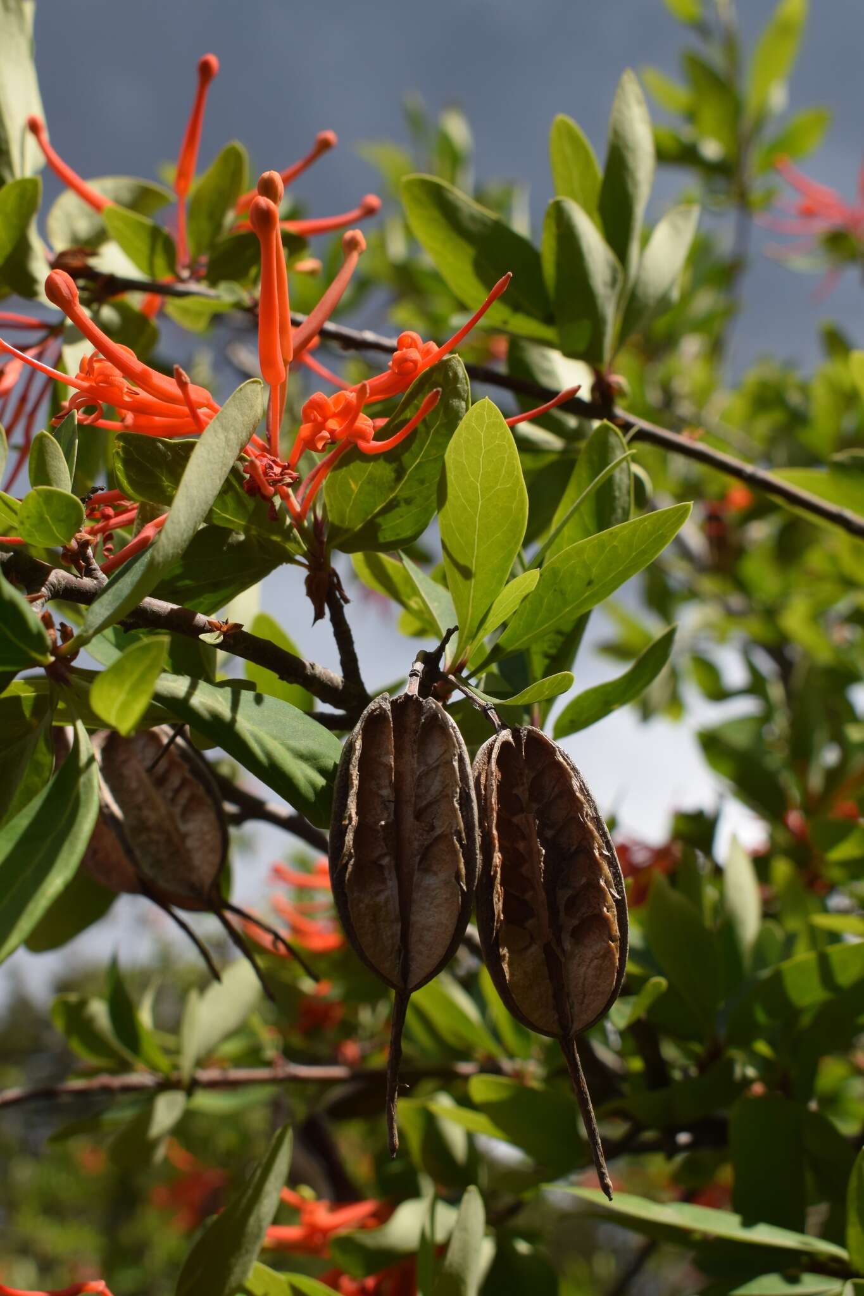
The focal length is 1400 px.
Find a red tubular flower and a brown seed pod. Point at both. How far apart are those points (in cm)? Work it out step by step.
Red tubular flower: pixel (192, 148), depth ≈ 21.1 cm
Brown seed pod: pixel (548, 898), depth ≈ 14.1 cm
Offset in the image plane ≈ 11.2 cm
Depth offset = 21.1 - 14.1 = 7.0 cm
Straight-line distance = sqrt(offset in the image plane^2 + depth offset^2) = sqrt(11.2^2 + 7.0^2) = 13.2 cm
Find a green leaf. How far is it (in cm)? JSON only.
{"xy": [700, 1224], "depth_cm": 17.6}
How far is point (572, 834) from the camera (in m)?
0.142
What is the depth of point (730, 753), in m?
0.293
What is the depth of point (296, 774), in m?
0.150
